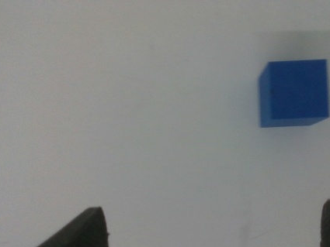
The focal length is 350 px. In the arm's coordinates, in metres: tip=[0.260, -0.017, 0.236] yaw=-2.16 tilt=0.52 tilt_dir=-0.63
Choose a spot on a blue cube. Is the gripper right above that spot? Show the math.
Blue cube: pixel (293, 93)
Going straight down, the gripper lands at: (209, 202)
Gap right in the image: about 0.072 m
Gap up in the image: about 0.088 m
Image right, in the arm's axes = (cos(yaw), sin(yaw)) = (cos(-2.16), sin(-2.16)) = (-0.556, -0.831)
Image up, in the arm's axes = (-sin(yaw), cos(yaw)) = (0.831, -0.556)
Move = gap right * image right + gap up * image up = 0.072 * (-0.556, -0.831) + 0.088 * (0.831, -0.556) = (0.033, -0.109) m
Target = tip + move = (0.260, -0.017) + (0.033, -0.109) = (0.293, -0.126) m
Length of the move = sqrt(0.033^2 + (-0.109)^2) = 0.114 m
Lined up (within 0.02 m)? 0.114 >= 0.02, so no
